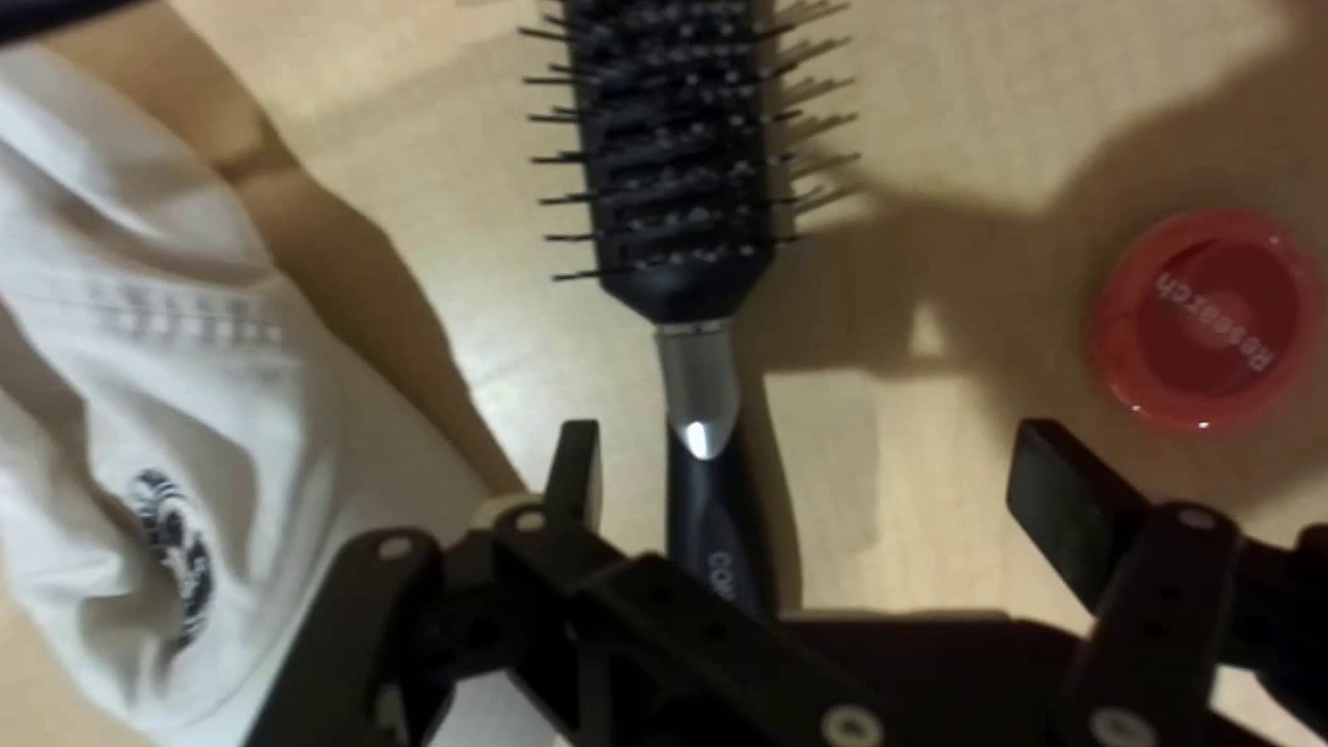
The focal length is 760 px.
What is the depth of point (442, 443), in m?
0.207
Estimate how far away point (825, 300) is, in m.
0.198
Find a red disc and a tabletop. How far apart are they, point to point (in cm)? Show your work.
Red disc: at (1204, 316), depth ~ 18.4 cm
Tabletop: at (435, 187), depth ~ 20.0 cm
Difference in the image plane ~ 19.4 cm
Depth difference = 20.0 - 18.4 = 1.6 cm
Straight-line distance = sqrt(difference in the image plane**2 + depth difference**2) = sqrt(19.4**2 + 1.6**2) = 19.5 cm
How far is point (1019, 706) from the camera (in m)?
0.084
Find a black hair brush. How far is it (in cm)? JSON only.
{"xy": [679, 177], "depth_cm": 17.1}
